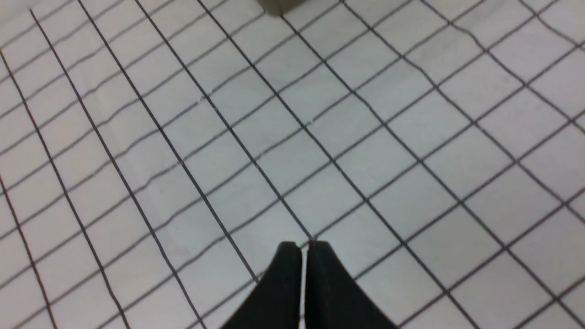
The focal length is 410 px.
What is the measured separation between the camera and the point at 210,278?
0.303 meters

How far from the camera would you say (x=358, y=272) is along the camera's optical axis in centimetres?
28.7

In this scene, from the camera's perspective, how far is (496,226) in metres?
0.284

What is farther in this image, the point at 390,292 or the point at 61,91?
the point at 61,91

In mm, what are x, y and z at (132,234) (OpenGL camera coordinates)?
(-128, -51, -328)

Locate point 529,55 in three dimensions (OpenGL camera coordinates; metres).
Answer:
(0.184, 0.089, -0.326)

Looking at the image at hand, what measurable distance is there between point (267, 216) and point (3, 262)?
0.733 ft

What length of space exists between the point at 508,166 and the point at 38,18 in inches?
18.66

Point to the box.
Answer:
(281,5)

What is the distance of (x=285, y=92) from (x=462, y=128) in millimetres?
144

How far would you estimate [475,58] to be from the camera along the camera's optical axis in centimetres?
33.3

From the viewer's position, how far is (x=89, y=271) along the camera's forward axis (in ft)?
1.060

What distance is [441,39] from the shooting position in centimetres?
34.7

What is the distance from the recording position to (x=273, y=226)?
1.016 ft

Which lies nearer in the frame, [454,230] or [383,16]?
[454,230]

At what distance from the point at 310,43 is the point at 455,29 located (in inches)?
4.85

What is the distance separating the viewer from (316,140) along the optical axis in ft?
1.085

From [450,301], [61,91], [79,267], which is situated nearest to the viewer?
[450,301]
